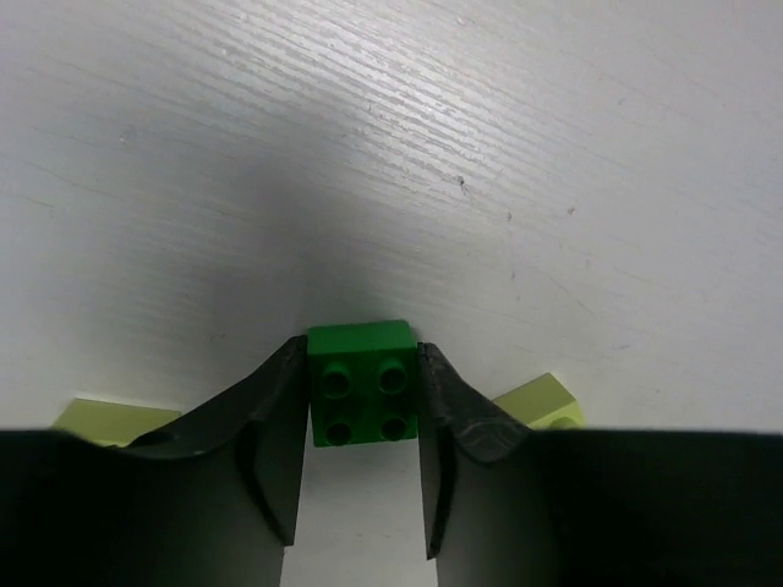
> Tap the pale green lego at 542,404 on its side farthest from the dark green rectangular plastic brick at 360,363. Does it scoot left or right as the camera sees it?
Left
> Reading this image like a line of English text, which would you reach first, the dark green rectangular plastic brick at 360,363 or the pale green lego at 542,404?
The dark green rectangular plastic brick
